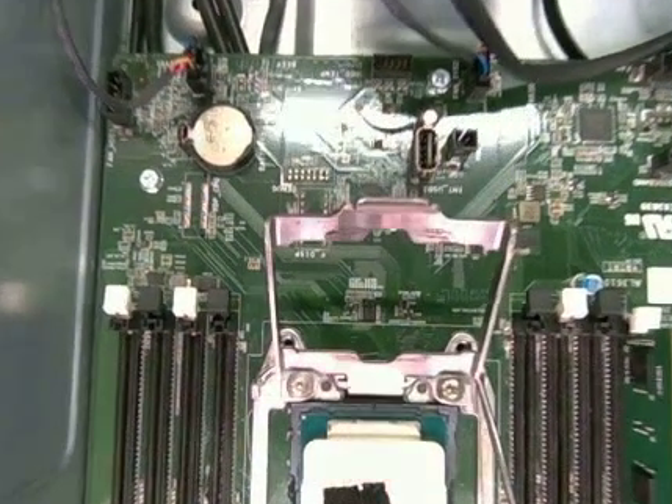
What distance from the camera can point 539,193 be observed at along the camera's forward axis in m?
0.203

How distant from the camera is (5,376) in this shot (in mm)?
150

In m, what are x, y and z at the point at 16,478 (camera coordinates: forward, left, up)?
(0.156, 0.082, -0.058)

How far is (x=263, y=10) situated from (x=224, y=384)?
134 mm

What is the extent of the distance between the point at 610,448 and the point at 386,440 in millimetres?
69

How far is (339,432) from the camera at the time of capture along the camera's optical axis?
0.618ft

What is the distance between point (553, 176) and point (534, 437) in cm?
8.4

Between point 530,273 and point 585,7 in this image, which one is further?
point 585,7

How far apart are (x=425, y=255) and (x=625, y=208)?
0.067m

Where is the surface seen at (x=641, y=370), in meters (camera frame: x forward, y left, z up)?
(0.180, -0.088, -0.034)

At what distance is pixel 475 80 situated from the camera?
19.6 centimetres

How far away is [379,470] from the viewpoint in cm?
18.5

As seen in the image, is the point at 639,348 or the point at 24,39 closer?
the point at 24,39

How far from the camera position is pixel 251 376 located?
0.643 ft

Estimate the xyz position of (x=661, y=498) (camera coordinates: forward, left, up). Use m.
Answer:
(0.168, -0.088, -0.067)

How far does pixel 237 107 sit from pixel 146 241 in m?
0.053

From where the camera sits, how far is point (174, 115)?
0.206 m

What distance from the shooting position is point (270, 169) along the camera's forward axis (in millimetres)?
204

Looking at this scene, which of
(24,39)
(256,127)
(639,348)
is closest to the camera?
(24,39)

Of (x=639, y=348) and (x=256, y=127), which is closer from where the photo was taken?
(x=639, y=348)

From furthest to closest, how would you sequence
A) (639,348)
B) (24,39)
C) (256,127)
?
(256,127)
(639,348)
(24,39)

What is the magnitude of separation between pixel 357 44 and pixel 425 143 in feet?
0.177

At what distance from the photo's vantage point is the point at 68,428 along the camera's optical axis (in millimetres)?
185
